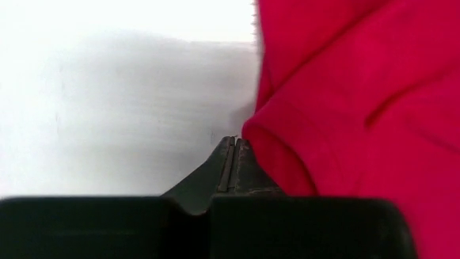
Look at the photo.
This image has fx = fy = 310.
What's the distance between the gripper's fingertips and the red cloth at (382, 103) in millimeters?
79
